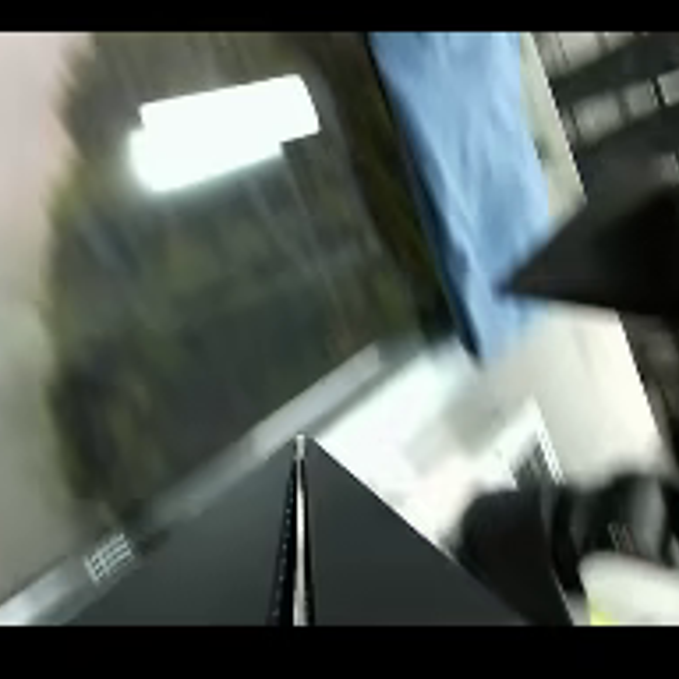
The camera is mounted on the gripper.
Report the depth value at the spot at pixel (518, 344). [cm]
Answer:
Approximately 82.4 centimetres.
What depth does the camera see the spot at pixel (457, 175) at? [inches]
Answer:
Approximately 28.9 inches.
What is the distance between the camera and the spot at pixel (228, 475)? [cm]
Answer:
Approximately 49.3 centimetres.
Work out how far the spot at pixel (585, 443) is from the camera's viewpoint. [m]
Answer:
Approximately 0.903 metres.
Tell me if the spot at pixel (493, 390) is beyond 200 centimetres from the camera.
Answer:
Nope.
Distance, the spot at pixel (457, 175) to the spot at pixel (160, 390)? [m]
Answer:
Approximately 0.375 metres.
